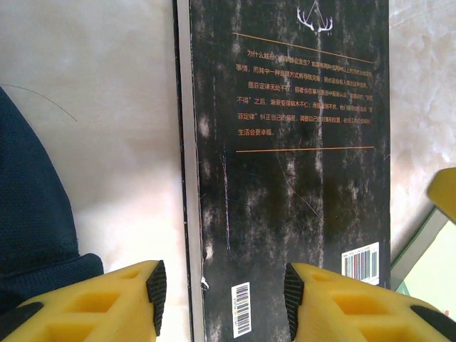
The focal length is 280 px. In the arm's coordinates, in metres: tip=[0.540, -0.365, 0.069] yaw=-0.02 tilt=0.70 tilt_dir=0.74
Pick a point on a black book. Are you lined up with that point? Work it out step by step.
Black book: pixel (299, 178)
Where the gripper would land, going straight down: (175, 245)
Offset right in the image ~ 0.061 m
Offset up in the image ~ 0.031 m
Image right, in the arm's axes = (cos(yaw), sin(yaw)) = (cos(-0.02), sin(-0.02)) = (1.000, -0.020)
Image up, in the arm's axes = (-sin(yaw), cos(yaw)) = (0.020, 1.000)
Move = offset right * image right + offset up * image up = 0.061 * (1.000, -0.020) + 0.031 * (0.020, 1.000) = (0.062, 0.030) m
New position = tip + move = (0.540, -0.365) + (0.062, 0.030) = (0.602, -0.335) m
Length of the move = sqrt(0.062**2 + 0.030**2) = 0.069 m
Lined up (within 0.02 m)? 0.069 >= 0.02, so no
